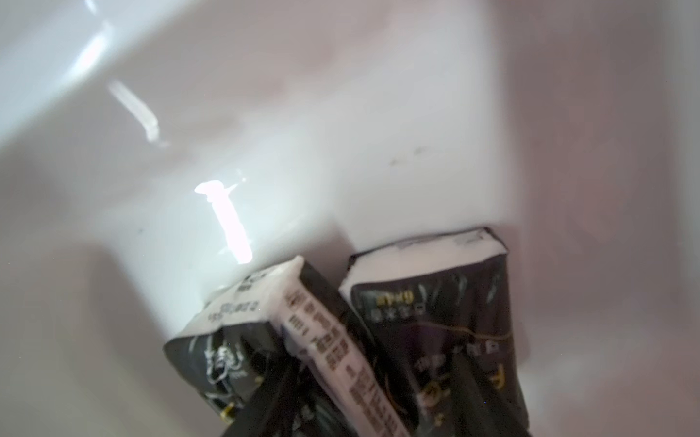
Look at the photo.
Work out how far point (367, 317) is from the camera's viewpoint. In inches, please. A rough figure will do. 4 inches
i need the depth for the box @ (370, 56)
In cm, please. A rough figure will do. 9 centimeters
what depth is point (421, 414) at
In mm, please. 98 millimeters
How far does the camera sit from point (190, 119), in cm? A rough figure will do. 10 centimeters
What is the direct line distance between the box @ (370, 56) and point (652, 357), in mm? 154 millimeters
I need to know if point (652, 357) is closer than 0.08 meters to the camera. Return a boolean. False
